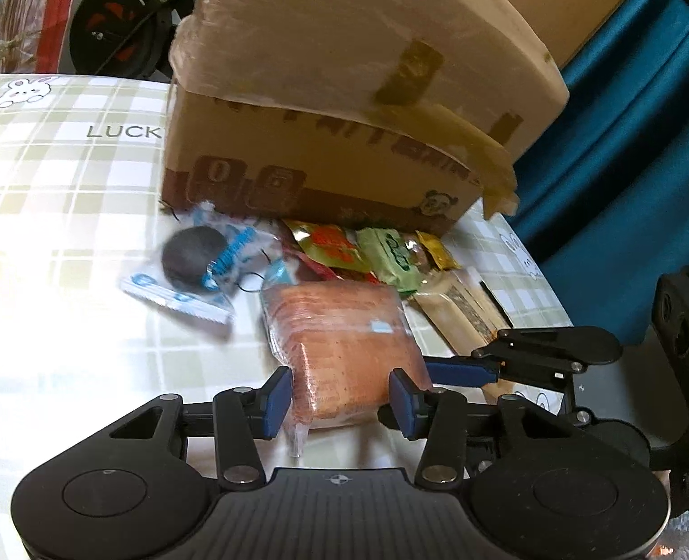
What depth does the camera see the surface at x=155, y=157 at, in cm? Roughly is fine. The depth is 23 cm.
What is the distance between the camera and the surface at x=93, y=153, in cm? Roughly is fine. 20 cm, roughly.
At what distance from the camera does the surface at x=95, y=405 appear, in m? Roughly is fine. Somewhere near 0.12 m.
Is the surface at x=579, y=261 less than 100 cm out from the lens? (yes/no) Yes.
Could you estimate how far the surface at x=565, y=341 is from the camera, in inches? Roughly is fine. Looks like 7 in.
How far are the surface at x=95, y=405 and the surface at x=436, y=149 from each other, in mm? The distance is about 269 mm.
